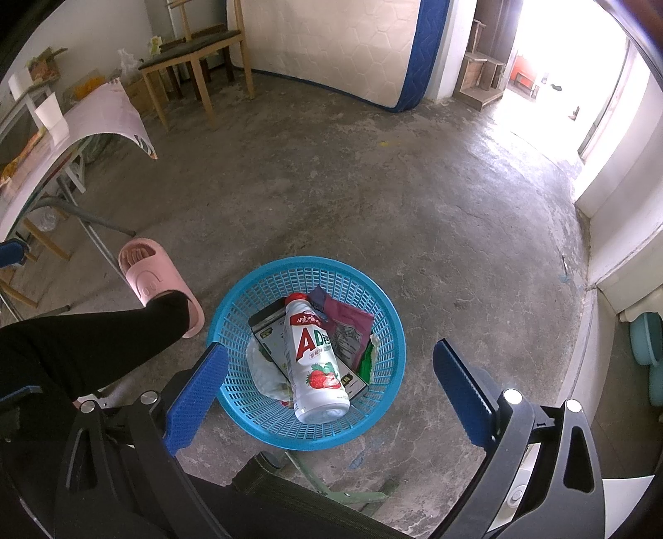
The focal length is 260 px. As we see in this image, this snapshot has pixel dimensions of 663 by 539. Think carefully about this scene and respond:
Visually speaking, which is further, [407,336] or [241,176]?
[241,176]

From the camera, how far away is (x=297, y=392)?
27.2 centimetres

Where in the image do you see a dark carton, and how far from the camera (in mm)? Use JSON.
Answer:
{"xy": [267, 326], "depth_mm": 404}

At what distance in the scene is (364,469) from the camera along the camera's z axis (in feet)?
1.287

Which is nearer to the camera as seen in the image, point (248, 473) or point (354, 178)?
point (248, 473)

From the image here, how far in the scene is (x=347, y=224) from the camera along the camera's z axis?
65.8cm

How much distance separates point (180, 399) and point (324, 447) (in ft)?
0.794

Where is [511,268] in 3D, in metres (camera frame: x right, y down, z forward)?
(0.521, -0.016, 0.595)

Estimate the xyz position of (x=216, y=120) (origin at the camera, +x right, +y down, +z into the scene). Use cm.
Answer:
(-52.7, -72.0, 96.0)

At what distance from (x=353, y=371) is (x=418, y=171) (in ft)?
2.256

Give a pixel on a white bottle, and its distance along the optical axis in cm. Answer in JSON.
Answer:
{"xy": [314, 360], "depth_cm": 29.4}

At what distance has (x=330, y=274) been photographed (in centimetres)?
37.1

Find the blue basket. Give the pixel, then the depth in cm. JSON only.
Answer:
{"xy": [253, 419], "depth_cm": 27.3}

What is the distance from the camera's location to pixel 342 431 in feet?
0.848

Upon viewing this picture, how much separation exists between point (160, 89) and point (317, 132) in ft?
4.318

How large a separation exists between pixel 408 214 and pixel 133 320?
687 mm

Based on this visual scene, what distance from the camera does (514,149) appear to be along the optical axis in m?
0.895

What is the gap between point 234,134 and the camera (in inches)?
34.80

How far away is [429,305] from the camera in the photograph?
55.2 cm
